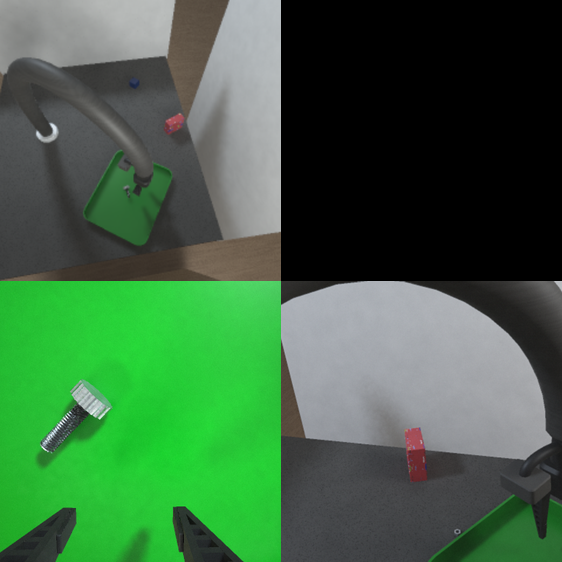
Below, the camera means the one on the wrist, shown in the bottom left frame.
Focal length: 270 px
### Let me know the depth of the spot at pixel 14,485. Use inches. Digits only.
7.1

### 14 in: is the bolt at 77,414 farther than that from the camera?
No

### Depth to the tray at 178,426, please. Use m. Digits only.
0.168

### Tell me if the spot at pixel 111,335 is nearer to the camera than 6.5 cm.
No

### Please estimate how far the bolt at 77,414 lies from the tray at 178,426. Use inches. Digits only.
2.4

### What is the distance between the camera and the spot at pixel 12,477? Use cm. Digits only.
17.9

